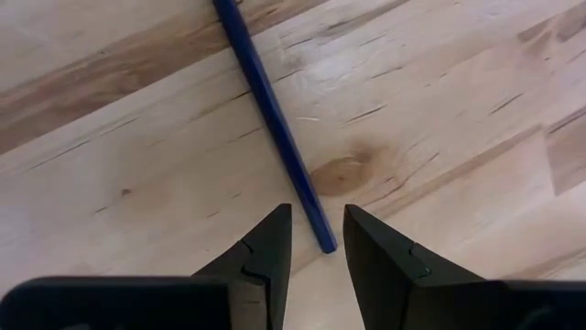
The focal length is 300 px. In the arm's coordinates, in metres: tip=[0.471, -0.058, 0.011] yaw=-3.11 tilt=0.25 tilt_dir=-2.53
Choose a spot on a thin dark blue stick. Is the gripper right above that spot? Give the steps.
Thin dark blue stick: at (296, 175)
Spot straight below the gripper: (310, 204)
Gap right in the picture: about -0.007 m
Gap up in the picture: about 0.013 m
Picture right, in the arm's axes = (cos(yaw), sin(yaw)) = (cos(-3.11), sin(-3.11)) = (-1.000, -0.032)
Picture up, in the arm's axes = (-sin(yaw), cos(yaw)) = (0.032, -1.000)
Move = gap right * picture right + gap up * picture up = -0.007 * (-1.000, -0.032) + 0.013 * (0.032, -1.000) = (0.007, -0.013) m
Target = tip + move = (0.471, -0.058) + (0.007, -0.013) = (0.478, -0.071) m
Distance to move = sqrt(0.007^2 + (-0.013)^2) = 0.015 m
Lined up (within 0.02 m)? 0.015 < 0.02, so yes
